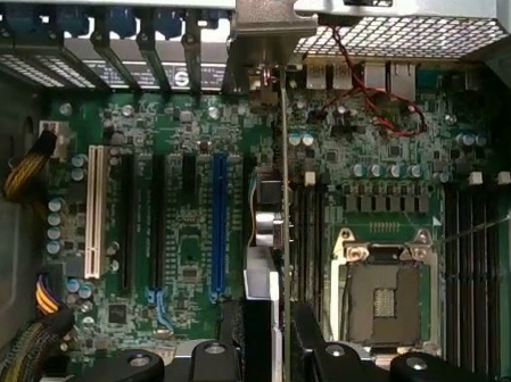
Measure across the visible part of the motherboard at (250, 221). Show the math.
Physical size ≈ 31.4 cm
Edges: (48, 221), (504, 221)
Apparent size = 504 − 48 = 456 px
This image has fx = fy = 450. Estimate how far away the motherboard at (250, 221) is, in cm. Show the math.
Depth = focal length × physical size ÷ apparent size = 450 × 31.4 ÷ 456 = 31.0 cm
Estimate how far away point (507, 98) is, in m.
0.319
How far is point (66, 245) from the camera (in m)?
0.297
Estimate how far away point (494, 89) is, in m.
0.320
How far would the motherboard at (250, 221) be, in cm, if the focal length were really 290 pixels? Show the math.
Depth = focal length × physical size ÷ apparent size = 290 × 31.4 ÷ 456 = 20.0 cm
